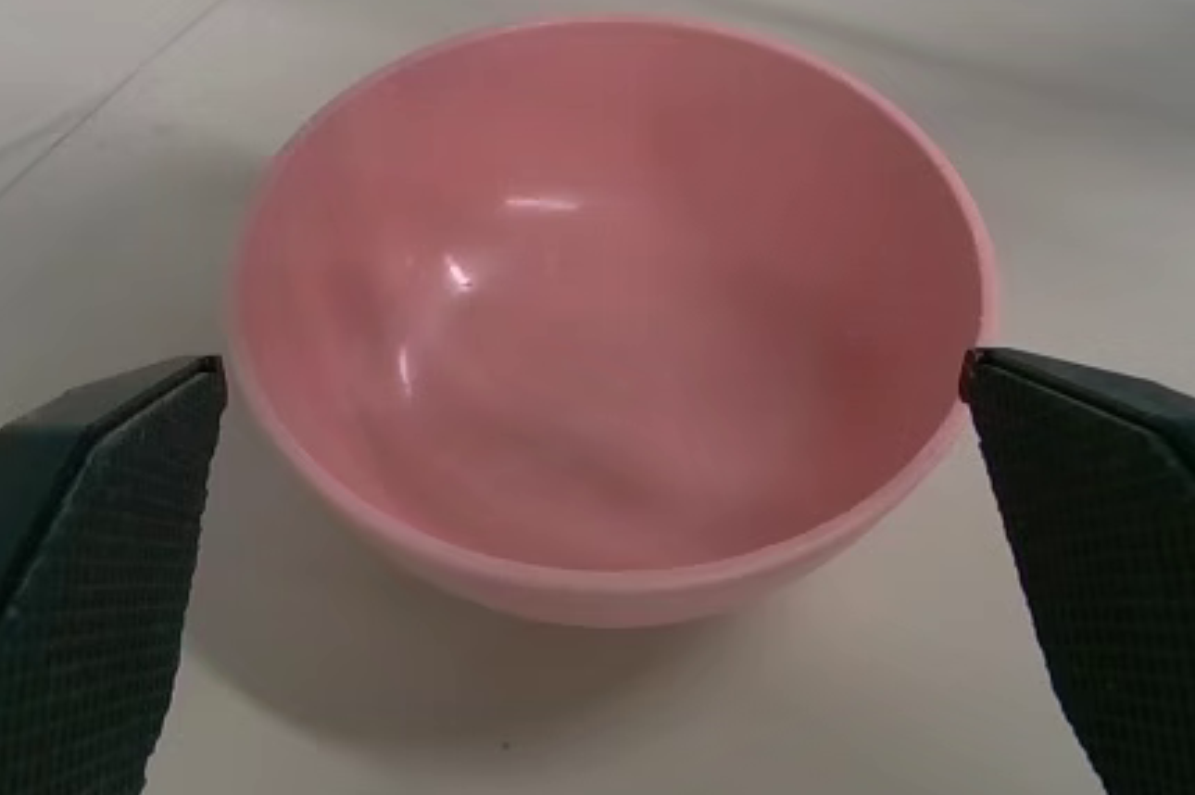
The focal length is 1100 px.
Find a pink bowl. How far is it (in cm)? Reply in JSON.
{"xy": [610, 304], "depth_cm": 24.1}
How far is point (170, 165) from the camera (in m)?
0.29
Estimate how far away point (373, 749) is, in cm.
18.8
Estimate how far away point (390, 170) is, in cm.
23.0
